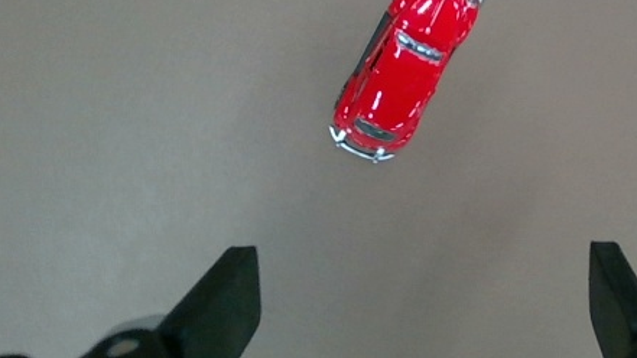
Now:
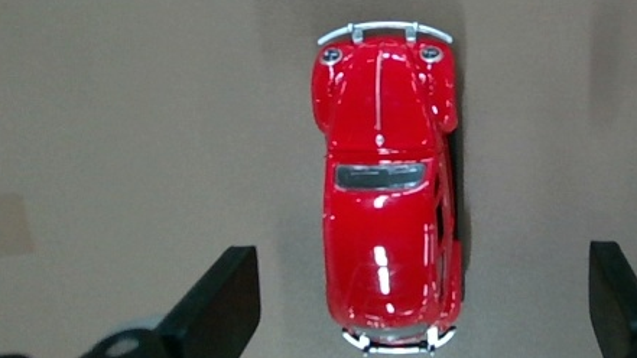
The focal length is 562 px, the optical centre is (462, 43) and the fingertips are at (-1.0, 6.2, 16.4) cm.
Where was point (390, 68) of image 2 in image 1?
[448, 0]
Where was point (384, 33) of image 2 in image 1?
out of view
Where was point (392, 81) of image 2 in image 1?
[446, 8]
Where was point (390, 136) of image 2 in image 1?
[433, 33]
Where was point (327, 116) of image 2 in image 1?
[402, 5]
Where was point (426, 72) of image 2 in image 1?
[463, 11]
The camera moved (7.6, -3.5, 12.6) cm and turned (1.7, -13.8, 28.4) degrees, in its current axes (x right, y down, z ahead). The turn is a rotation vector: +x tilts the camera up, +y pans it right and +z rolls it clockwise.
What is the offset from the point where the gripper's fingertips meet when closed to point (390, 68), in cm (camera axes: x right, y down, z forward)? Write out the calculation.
In image 1: (448, 0)
Lens distortion: small
With the camera's turn undone = (448, 0) rotated by (-1.7, 13.8, -28.4) degrees = (564, -6)
Shift in x = 564 - 390 = 174 px
Pixels from centre = 564 - 462 = 102 px
Depth = (focal length * move right - pixels from centre * move ahead) / shift = (562 * 7.6 - 102 * 12.6) / 174 = (4271.2 - 1285.2) / 174 = 2986 / 174 = 17.2 cm
Right of the camera = (x - centre x) * depth / focal length = (390 - 462) * 17.2 / 562 = -2.2 cm
Down from the camera = (y - centre y) * depth / focal length = (68 - 43) * 17.2 / 562 = 0.8 cm
Offset = (right, down, depth) - fingertips = (-2.2, 0.8, 17.2) - (-1.0, 6.2, 16.4) = (-1.2, -5.4, 0.8) cm
Would the fingertips close on that exact spot? no
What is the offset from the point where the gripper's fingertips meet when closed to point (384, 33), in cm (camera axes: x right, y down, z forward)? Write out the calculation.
In image 1: out of view, so can't triangulate
Depth by eye ~ 18.3 cm
Right of the camera = (x - centre x) * depth / focal length = (384 - 462) * 18.3 / 562 = -2.5 cm
Down from the camera = (y - centre y) * depth / focal length = (33 - 43) * 18.3 / 562 = -0.3 cm
Offset = (right, down, depth) - fingertips = (-2.5, -0.3, 18.3) - (-1.0, 6.2, 16.4) = (-1.5, -6.5, 1.9) cm
Would the fingertips close on that exact spot? no
